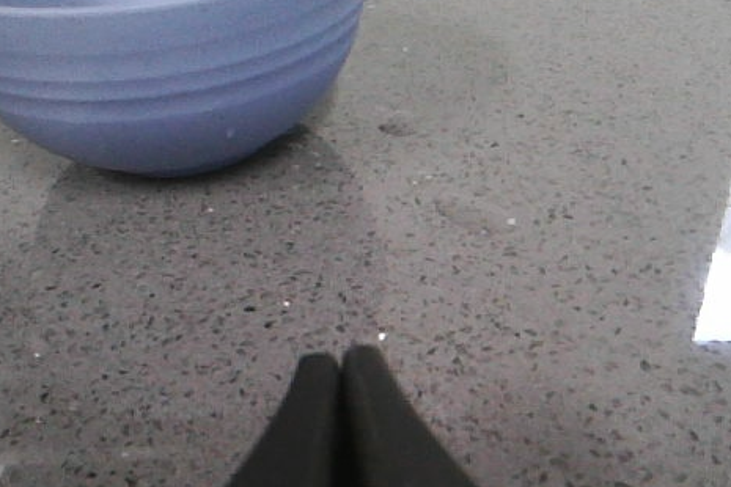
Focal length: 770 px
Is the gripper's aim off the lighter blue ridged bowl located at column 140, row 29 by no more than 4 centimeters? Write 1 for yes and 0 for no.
0
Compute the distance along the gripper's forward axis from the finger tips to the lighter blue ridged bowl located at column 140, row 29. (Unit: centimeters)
Around 9.9 centimeters.
